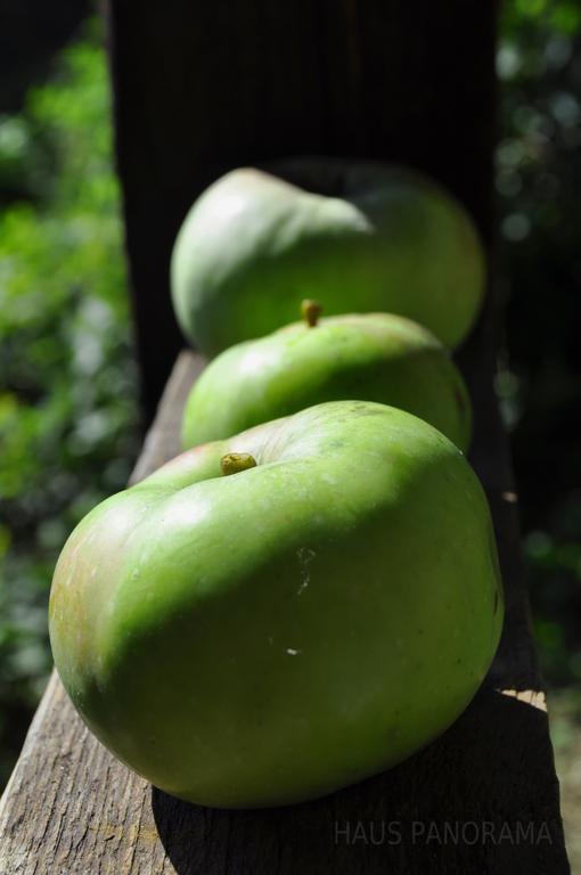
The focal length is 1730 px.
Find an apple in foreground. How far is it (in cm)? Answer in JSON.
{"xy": [281, 606], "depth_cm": 34.2}
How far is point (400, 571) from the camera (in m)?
0.350
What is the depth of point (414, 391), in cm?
45.0
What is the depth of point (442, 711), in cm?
36.4
